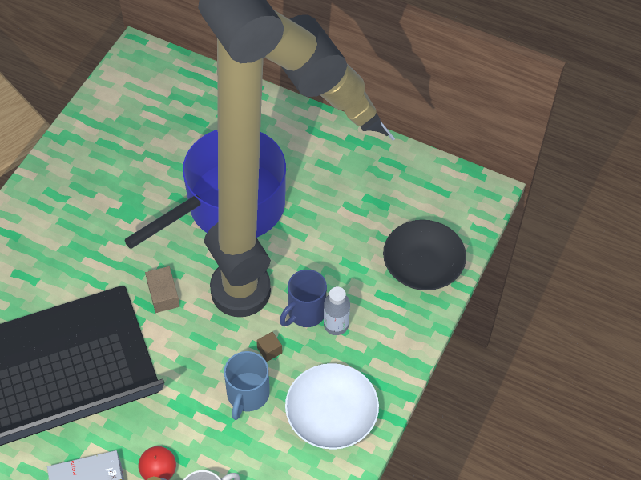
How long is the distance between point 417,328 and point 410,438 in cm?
72.9

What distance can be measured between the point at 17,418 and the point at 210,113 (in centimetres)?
77.2

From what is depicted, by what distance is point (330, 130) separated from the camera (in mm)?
2556

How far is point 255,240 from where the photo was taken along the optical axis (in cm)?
217.5

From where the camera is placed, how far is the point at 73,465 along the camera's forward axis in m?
2.085

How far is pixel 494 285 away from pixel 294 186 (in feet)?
2.050

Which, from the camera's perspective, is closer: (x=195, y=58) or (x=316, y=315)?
(x=316, y=315)

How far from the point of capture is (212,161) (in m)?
2.478

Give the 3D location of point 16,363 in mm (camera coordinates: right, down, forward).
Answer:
(-560, 228, 2246)

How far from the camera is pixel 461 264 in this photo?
7.689 feet

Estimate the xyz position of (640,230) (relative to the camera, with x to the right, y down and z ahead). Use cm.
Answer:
(86.4, -2.5, 329.2)

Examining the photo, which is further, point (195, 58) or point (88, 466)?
point (195, 58)

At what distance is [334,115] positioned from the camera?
2.578 metres

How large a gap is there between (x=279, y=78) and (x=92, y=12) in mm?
1300

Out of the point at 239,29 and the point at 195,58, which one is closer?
the point at 239,29

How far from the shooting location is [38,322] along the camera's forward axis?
2292 mm

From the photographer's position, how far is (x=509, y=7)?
3.722m
